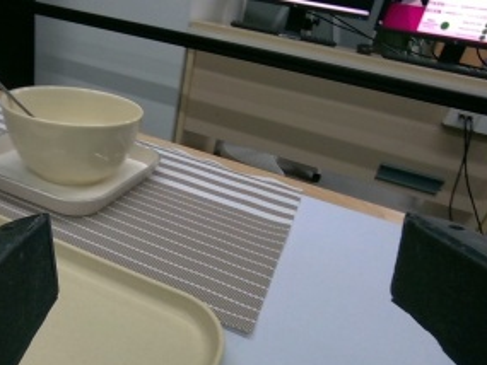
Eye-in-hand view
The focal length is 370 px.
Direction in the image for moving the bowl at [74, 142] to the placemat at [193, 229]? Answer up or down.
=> down
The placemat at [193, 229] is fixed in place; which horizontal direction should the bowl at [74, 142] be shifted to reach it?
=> right
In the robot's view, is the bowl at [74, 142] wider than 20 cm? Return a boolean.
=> false
